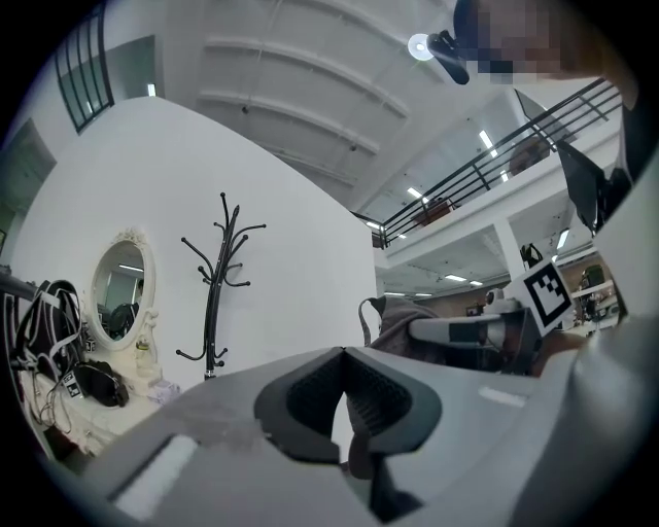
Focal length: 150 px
Input: How far is the spot at (285, 130) from where the picture was taken?
[A] 11.6 ft [B] 5.4 ft [C] 2.6 ft [D] 1.2 ft
Output: [A] 11.6 ft
Input: How far is the spot at (332, 179) from where the picture was taken?
[A] 24.7 ft [B] 16.4 ft [C] 10.9 ft [D] 7.2 ft
Output: [B] 16.4 ft
Input: How far is the spot at (192, 279) from where the picture was taken?
[A] 3.2 ft [B] 2.2 ft
Output: [B] 2.2 ft
